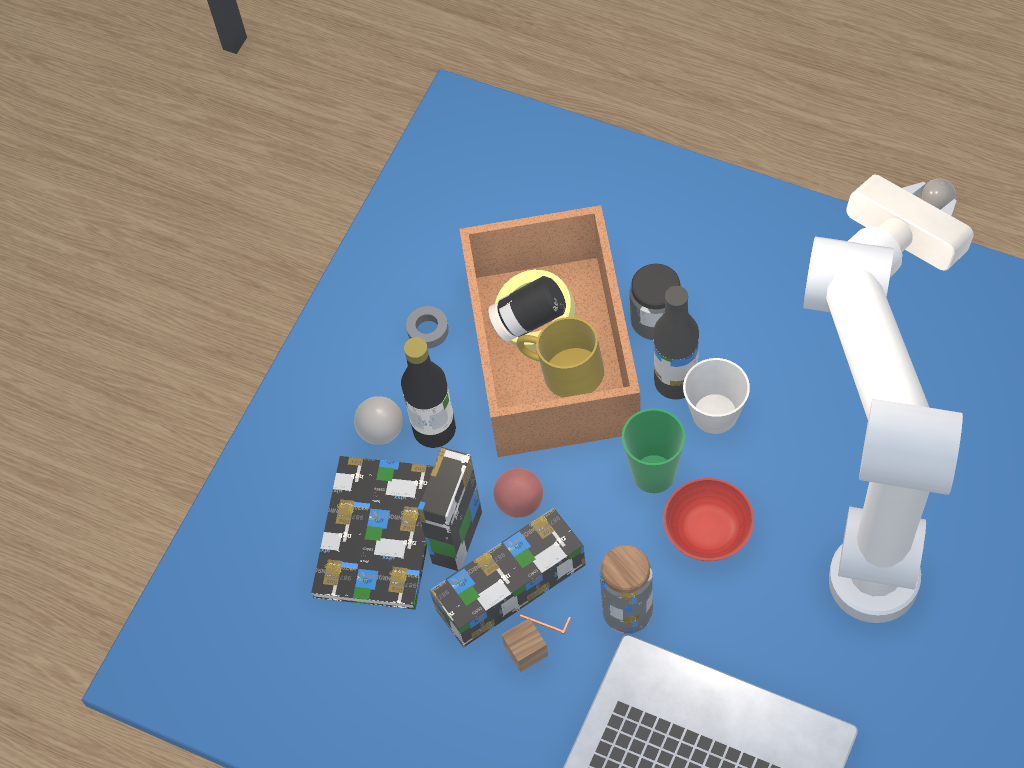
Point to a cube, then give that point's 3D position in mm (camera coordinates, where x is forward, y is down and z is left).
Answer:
(525, 645), at (2511, 335, -17)

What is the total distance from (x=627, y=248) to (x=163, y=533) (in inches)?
41.41

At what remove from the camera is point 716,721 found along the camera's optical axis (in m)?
2.48

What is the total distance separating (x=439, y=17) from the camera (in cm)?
387.6

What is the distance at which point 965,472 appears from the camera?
2629 mm

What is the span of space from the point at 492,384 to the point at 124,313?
1.22 m

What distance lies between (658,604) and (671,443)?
217mm

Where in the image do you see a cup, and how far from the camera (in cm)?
[653,448], 265.4 cm

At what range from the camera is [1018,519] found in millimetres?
2592

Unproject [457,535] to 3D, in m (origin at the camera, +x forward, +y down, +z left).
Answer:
(2.539, 0.196, 0.071)

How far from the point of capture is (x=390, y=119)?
3.77 metres

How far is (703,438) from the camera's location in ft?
8.79

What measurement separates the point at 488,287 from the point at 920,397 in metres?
0.85

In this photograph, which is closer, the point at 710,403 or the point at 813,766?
the point at 813,766

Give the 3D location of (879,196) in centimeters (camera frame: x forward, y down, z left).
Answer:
(246.6, -23.6, -46.3)

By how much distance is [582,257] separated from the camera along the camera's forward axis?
9.245 ft

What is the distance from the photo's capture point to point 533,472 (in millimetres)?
2673

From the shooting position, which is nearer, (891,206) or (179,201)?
(891,206)

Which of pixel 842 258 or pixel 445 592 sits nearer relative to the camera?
pixel 842 258
